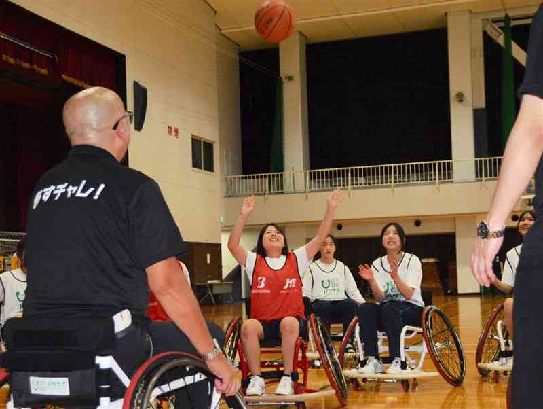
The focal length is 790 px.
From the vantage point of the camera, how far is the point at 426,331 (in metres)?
5.11

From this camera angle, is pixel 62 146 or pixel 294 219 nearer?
pixel 62 146

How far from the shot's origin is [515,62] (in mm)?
19875

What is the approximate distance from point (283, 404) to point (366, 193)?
14.7 m

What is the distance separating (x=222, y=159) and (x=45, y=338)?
18178 millimetres

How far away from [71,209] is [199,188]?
1585cm

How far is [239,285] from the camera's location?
21188 mm

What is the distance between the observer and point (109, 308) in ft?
7.24

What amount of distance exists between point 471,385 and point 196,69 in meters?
13.4

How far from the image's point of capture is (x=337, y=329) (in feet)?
31.5

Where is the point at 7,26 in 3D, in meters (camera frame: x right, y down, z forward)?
(-3.65, -2.47, 10.97)

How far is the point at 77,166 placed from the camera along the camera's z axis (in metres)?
2.33

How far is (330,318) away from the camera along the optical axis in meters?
6.23

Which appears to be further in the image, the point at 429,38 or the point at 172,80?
the point at 429,38

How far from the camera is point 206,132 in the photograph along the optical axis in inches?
724

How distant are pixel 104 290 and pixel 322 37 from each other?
19033 millimetres

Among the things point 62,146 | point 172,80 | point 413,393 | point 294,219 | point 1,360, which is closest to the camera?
point 1,360

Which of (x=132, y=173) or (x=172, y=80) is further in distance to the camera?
(x=172, y=80)

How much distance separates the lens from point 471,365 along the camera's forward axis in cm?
653

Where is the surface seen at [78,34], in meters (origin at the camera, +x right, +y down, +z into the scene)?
(-3.09, -2.72, 12.66)

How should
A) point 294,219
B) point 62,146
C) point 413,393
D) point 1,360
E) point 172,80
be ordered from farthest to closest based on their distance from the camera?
1. point 294,219
2. point 172,80
3. point 62,146
4. point 413,393
5. point 1,360

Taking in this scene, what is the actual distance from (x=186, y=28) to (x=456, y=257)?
8914mm

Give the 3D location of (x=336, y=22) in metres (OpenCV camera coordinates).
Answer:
(1.60, -4.45, 19.34)
